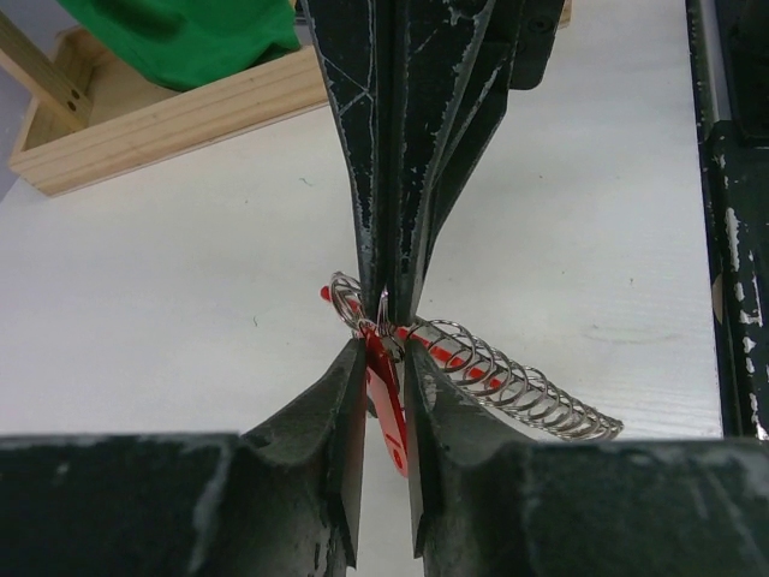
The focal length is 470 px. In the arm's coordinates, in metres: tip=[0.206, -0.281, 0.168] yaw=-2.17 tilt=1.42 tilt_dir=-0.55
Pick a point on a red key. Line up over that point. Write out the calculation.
Red key: pixel (388, 406)
Spot straight below the gripper: (384, 348)
Gap right in the picture ≈ -0.001 m
Gap up in the picture ≈ -0.016 m
Picture right, in the arm's axes = (cos(yaw), sin(yaw)) = (cos(-2.17), sin(-2.17)) = (-0.564, -0.826)
Picture up, in the arm's axes = (-sin(yaw), cos(yaw)) = (0.826, -0.564)
Move = gap right × picture right + gap up × picture up = -0.001 × (-0.564, -0.826) + (-0.016) × (0.826, -0.564) = (-0.013, 0.010) m
Target = tip + move = (0.206, -0.281) + (-0.013, 0.010) = (0.193, -0.271) m
Distance to move = √((-0.013)² + 0.010²) = 0.016 m
Already lined up (within 0.02 m)? 0.016 < 0.02, so yes
